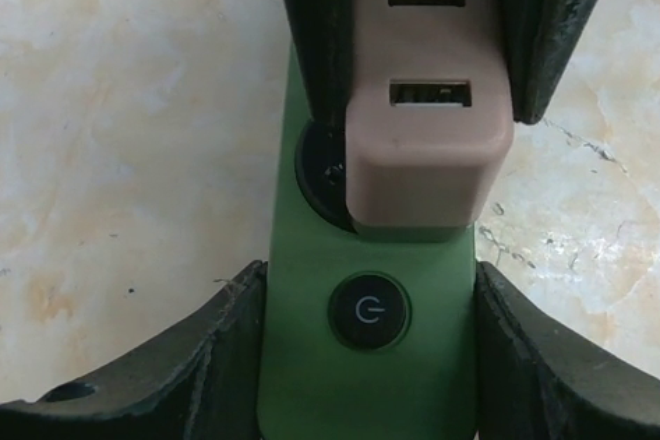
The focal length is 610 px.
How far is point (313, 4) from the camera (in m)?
0.077
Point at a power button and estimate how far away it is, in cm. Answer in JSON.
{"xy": [370, 308], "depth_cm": 12.4}
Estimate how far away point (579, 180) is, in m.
0.168
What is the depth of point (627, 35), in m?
0.184
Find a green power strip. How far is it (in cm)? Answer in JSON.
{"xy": [362, 408], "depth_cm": 12.0}
